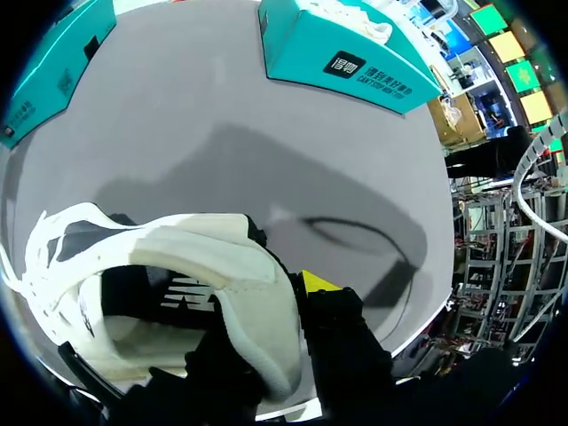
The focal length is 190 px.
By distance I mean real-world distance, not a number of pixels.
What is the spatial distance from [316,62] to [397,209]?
1.004 ft

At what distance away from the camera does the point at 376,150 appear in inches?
12.80

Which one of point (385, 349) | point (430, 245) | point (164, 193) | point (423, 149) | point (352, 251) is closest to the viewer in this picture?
point (164, 193)

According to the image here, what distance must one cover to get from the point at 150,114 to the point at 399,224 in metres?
0.471

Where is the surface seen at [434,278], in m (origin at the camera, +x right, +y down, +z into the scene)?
(0.430, 0.212, 0.388)

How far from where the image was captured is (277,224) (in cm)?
24.0

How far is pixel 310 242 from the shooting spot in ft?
0.831

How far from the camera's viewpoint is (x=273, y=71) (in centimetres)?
24.2

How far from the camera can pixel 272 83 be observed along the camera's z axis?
0.850 ft

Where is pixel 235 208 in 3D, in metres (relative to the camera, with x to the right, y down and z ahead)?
(-0.061, 0.004, 0.223)

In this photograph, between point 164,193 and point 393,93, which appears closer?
point 164,193

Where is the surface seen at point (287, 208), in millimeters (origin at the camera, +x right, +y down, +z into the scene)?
(3, 4, 247)

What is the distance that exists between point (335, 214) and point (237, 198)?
0.144 m

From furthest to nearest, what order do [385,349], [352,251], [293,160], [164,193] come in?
1. [385,349]
2. [352,251]
3. [293,160]
4. [164,193]

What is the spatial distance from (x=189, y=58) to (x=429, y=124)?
2.333ft

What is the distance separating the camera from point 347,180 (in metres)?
0.288

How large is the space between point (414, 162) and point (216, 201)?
0.441m

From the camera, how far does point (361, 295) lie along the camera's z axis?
279mm

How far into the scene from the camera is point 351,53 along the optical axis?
0.199 metres

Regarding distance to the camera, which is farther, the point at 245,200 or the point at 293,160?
the point at 293,160

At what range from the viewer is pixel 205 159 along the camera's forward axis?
0.215 meters

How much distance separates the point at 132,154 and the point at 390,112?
0.514 m

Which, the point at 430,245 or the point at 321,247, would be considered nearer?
the point at 321,247
